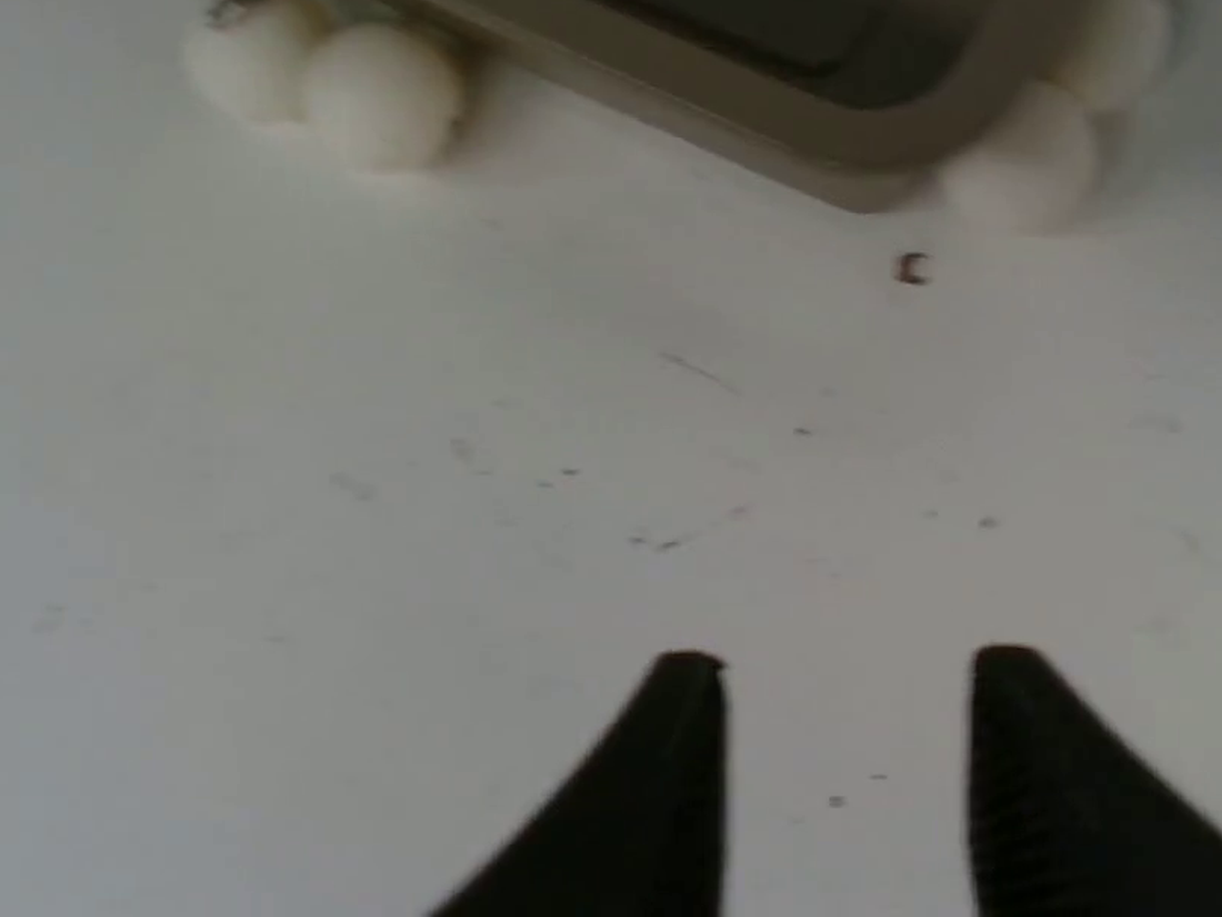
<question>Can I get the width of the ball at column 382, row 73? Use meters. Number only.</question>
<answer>0.04</answer>
